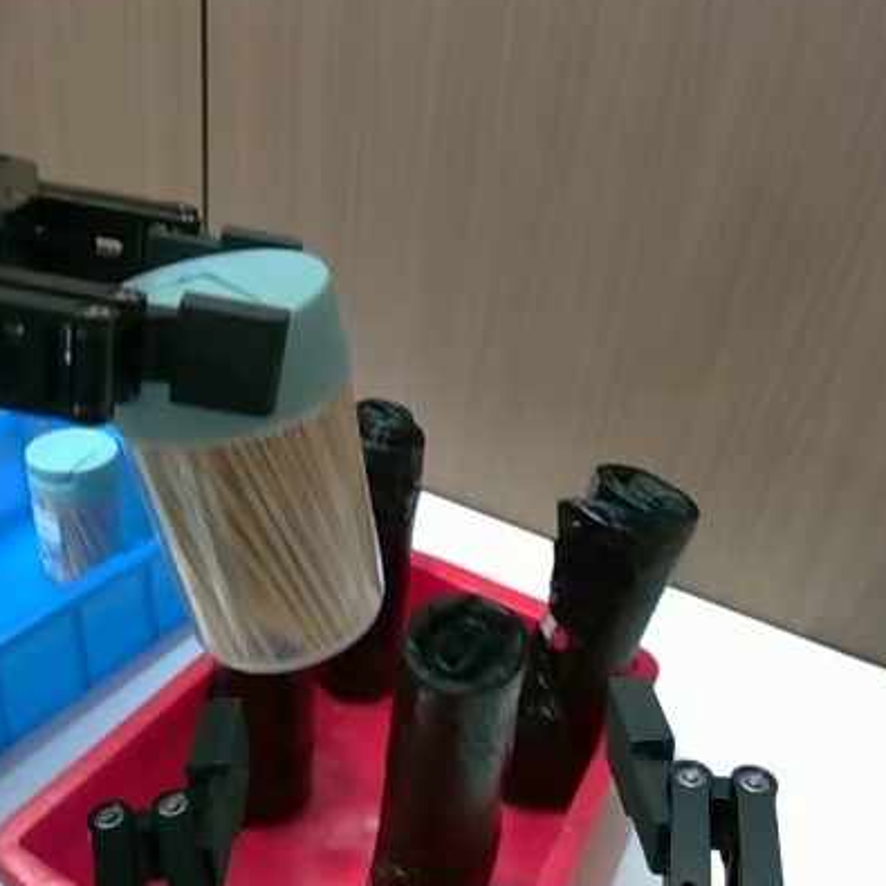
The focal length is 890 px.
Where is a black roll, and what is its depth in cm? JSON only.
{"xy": [451, 718], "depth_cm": 26.4}
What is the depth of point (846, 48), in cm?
42.9
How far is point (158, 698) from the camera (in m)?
0.363
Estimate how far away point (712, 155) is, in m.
0.477
